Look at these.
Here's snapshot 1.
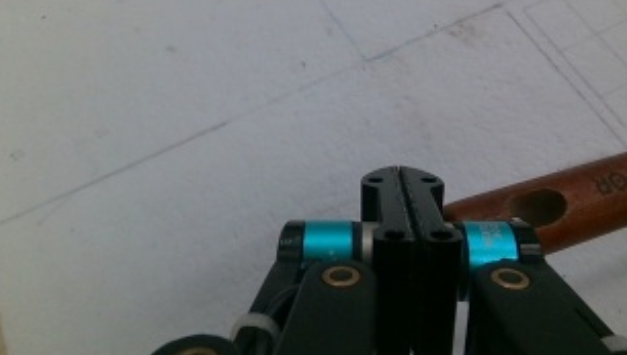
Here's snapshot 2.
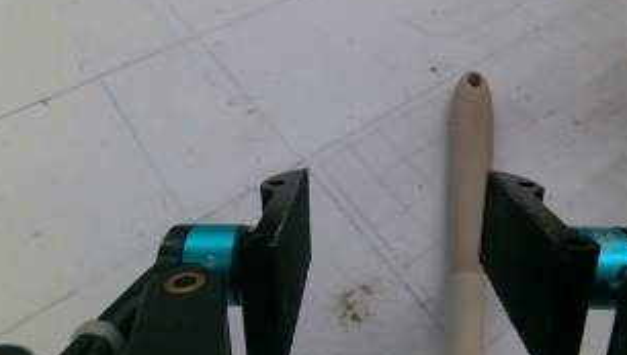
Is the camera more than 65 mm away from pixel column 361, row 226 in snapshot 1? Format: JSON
{"answer": true}

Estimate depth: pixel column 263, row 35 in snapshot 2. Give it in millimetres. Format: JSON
{"answer_mm": 300}

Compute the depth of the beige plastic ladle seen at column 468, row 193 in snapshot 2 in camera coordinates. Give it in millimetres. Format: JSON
{"answer_mm": 202}

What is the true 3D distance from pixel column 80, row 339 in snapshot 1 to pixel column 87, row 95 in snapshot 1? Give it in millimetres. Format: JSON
{"answer_mm": 84}

